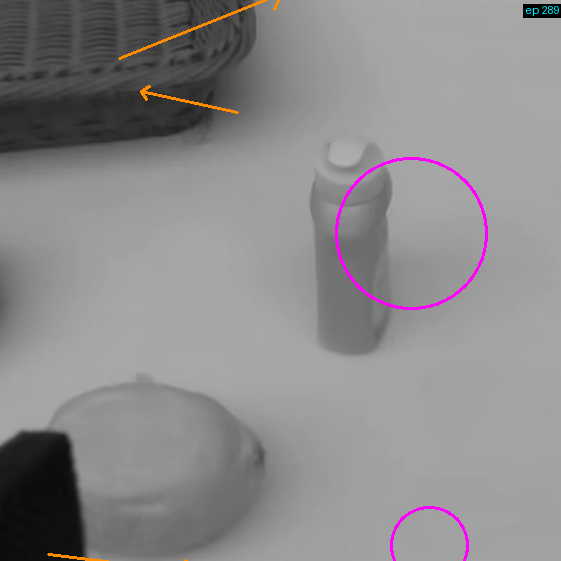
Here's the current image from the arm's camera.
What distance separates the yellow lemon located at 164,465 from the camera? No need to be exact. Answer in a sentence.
In this image, the depth of the yellow lemon located at 164,465 is roughly 350 millimeters.

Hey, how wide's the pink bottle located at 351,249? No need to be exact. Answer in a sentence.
The span of the pink bottle located at 351,249 from edge to edge is 31 millimeters.

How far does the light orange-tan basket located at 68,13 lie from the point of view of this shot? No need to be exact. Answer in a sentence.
The camera's distance to the light orange-tan basket located at 68,13 comes out to 607 millimeters.

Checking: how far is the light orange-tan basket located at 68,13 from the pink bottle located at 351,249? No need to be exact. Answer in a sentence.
Taking depth into account, the light orange-tan basket located at 68,13 and the pink bottle located at 351,249 are 310 millimeters apart.

